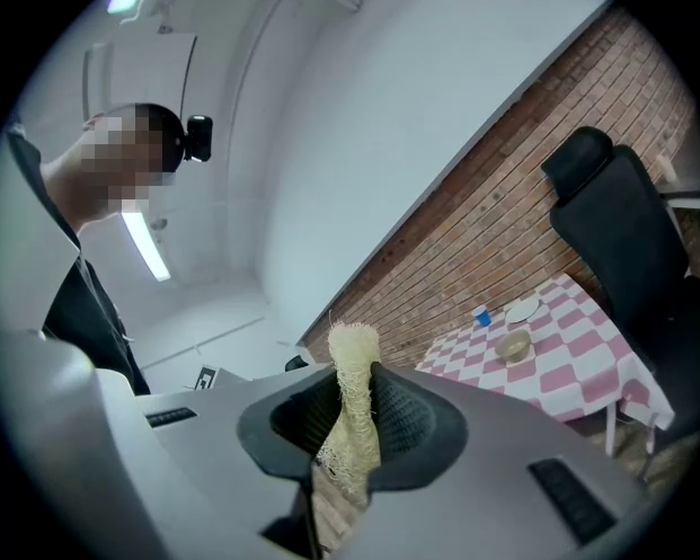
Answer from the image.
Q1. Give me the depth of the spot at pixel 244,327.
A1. About 2.63 m.

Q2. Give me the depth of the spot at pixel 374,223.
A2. About 0.97 m.

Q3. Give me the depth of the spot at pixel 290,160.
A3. About 1.40 m.

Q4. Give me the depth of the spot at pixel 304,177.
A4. About 1.32 m.

